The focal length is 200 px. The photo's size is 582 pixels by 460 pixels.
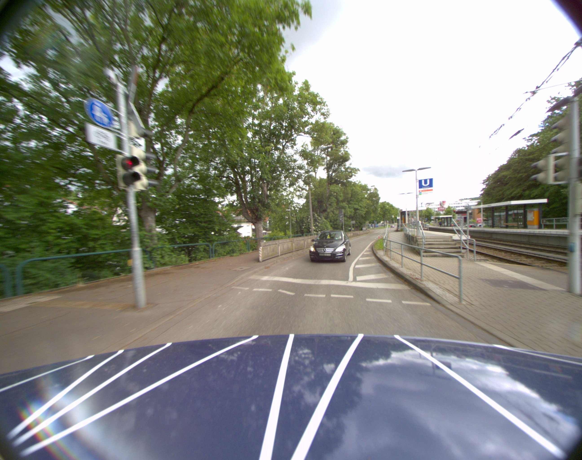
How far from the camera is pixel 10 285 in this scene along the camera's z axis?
16.0ft

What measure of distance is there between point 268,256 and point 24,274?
7.47 m

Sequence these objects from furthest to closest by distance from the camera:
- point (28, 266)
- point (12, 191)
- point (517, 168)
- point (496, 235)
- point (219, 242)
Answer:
point (517, 168)
point (496, 235)
point (219, 242)
point (12, 191)
point (28, 266)

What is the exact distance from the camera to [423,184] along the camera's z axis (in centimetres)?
1185

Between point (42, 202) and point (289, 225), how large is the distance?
71.3ft

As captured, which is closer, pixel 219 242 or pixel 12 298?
pixel 12 298

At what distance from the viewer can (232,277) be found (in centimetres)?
706

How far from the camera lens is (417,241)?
1151 cm

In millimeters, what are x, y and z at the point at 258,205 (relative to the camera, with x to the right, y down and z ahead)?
(-2449, -1905, 14811)

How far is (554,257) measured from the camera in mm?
9699

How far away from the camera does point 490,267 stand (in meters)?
7.51

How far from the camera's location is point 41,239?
586 centimetres

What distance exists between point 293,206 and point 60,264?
23.4 meters

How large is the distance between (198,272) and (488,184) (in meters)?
74.5

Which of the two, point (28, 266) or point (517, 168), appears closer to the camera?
point (28, 266)

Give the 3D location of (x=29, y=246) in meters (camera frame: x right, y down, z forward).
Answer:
(-7.49, 0.41, 5.84)

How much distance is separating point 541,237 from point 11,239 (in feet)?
98.0

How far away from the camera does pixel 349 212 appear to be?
43309mm

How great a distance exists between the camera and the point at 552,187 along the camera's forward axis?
4270mm

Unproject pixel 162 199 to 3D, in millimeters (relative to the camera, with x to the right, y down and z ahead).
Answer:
(-4929, -1258, 7784)

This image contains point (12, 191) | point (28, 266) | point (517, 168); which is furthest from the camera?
point (517, 168)

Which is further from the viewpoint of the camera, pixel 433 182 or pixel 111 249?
pixel 433 182

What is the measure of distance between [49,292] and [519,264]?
15.8 m
